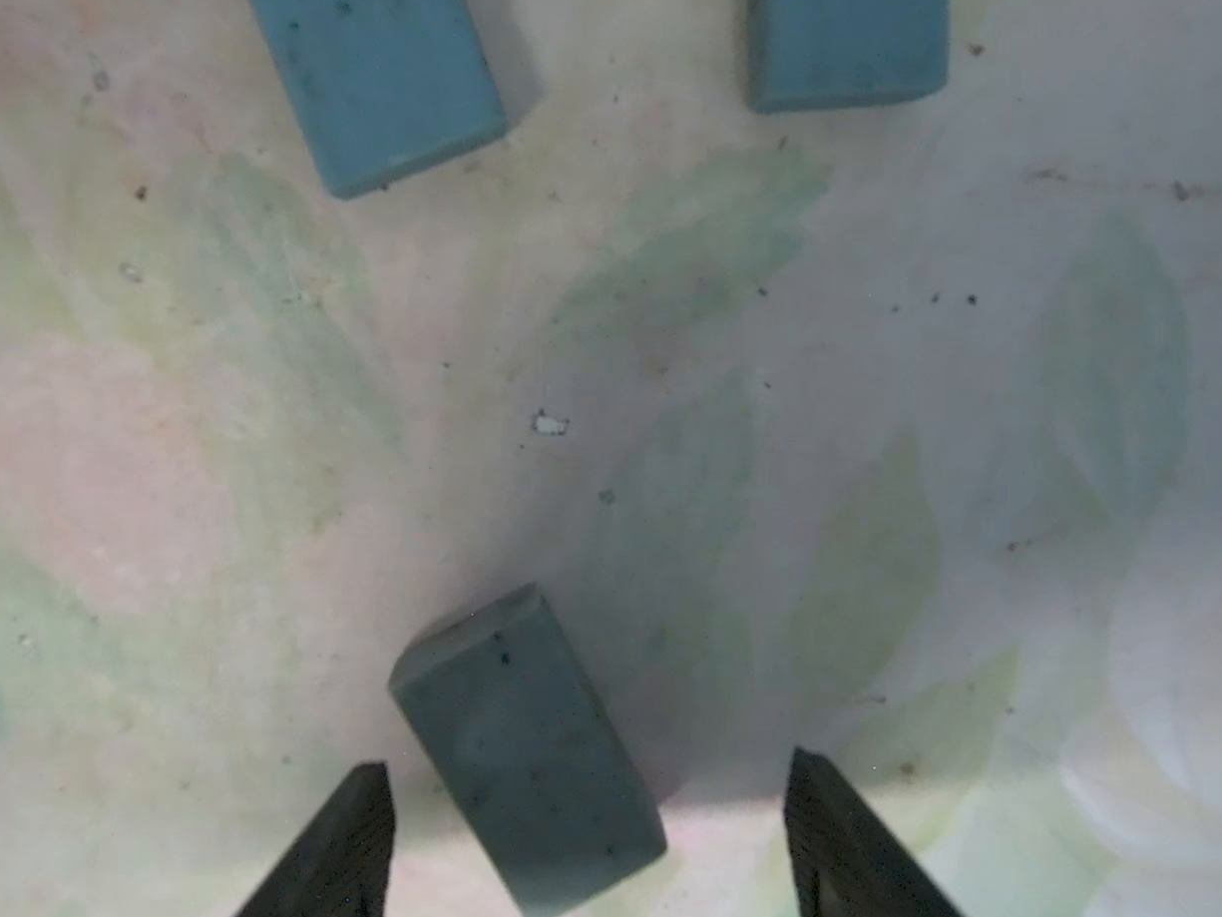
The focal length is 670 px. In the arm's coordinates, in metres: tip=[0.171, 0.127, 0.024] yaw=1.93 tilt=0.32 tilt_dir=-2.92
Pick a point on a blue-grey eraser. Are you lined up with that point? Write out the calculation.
Blue-grey eraser: pixel (524, 753)
Going straight down, the gripper lands at: (574, 768)
Offset right in the picture ≈ -0.007 m
Offset up in the picture ≈ 0.003 m
Picture right, in the arm's axes = (cos(yaw), sin(yaw)) = (cos(1.93), sin(1.93)) = (-0.352, 0.936)
Picture up, in the arm's axes = (-sin(yaw), cos(yaw)) = (-0.936, -0.352)
Move = offset right × picture right + offset up × picture up = -0.007 × (-0.352, 0.936) + 0.003 × (-0.936, -0.352) = (0.000, -0.008) m
Goal = tip + move = (0.171, 0.127) + (0.000, -0.008) = (0.171, 0.119) m
Length of the move = √(0.000² + (-0.008)²) = 0.008 m
Lined up (within 0.02 m)? 0.008 < 0.02, so yes
